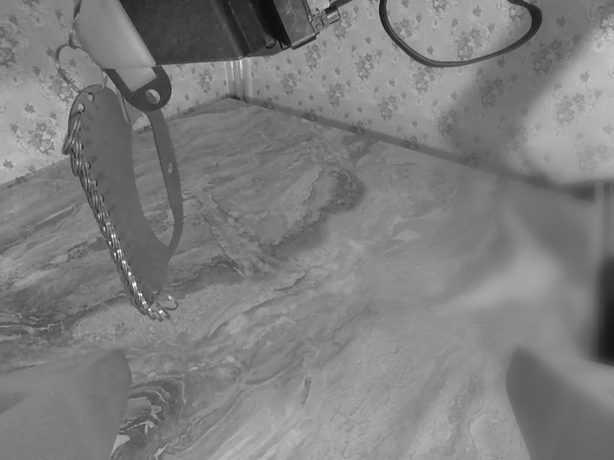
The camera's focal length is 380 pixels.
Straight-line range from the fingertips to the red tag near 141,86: 141 millimetres.
